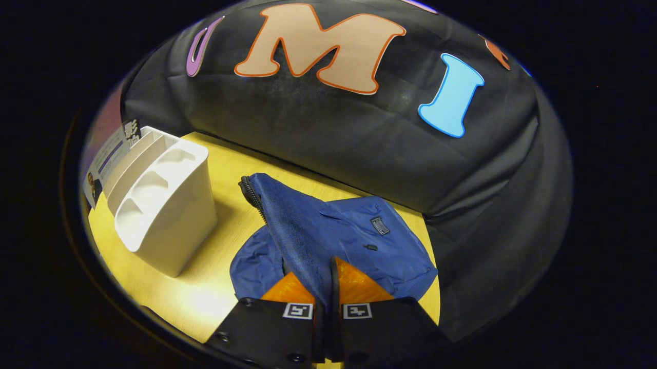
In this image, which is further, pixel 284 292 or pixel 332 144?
pixel 332 144

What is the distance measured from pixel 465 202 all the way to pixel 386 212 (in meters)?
0.389

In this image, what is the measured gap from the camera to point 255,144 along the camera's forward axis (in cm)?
49.0

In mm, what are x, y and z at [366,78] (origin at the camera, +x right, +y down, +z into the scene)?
(89, -299, 299)

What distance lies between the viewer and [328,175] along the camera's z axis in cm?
53.4

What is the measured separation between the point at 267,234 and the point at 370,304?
26.4cm

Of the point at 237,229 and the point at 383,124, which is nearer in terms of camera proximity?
the point at 237,229

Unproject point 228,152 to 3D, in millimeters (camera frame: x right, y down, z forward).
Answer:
(-378, -157, 519)

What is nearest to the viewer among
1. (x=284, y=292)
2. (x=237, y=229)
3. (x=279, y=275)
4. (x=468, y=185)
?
(x=284, y=292)

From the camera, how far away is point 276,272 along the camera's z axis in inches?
8.97

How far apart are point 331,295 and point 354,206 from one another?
0.295 m

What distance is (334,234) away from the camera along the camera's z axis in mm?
309

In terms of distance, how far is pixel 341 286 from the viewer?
94 millimetres

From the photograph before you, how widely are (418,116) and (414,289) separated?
44.3 centimetres

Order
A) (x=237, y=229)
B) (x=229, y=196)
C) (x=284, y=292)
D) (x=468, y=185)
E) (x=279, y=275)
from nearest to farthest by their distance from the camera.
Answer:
(x=284, y=292) → (x=279, y=275) → (x=237, y=229) → (x=229, y=196) → (x=468, y=185)

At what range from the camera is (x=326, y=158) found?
48.6 cm

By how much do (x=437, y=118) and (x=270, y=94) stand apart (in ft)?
1.477

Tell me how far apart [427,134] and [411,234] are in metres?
0.302

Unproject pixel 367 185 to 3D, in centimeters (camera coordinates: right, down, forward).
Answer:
(12.6, -1.3, 53.4)

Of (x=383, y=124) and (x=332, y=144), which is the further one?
(x=332, y=144)

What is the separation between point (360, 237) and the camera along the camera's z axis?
314 millimetres

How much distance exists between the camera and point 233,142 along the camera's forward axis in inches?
22.00

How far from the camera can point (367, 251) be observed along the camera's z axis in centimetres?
28.7
